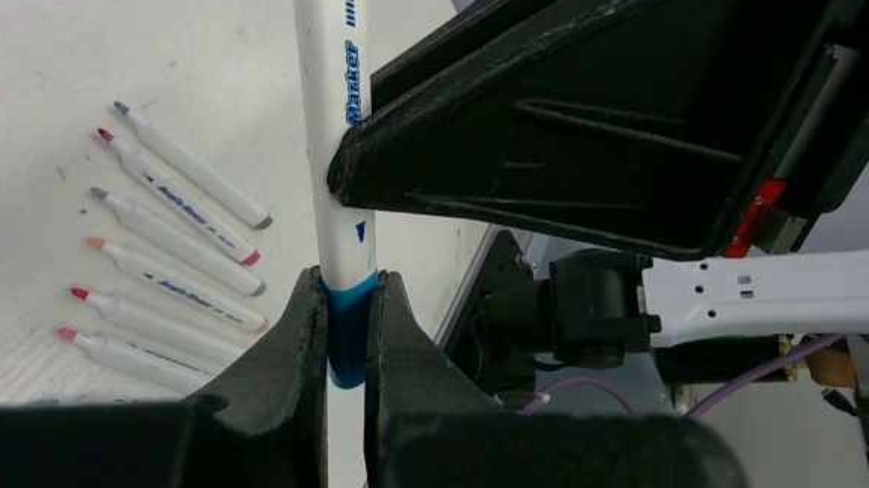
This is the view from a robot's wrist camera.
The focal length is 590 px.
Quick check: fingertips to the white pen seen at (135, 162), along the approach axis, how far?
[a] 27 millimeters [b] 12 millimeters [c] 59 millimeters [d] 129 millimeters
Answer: d
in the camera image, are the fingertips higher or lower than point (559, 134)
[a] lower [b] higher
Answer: a
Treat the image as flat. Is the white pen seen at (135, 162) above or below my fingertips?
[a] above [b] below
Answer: a
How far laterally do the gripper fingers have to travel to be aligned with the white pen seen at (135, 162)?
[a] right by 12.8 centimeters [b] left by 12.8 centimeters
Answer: b
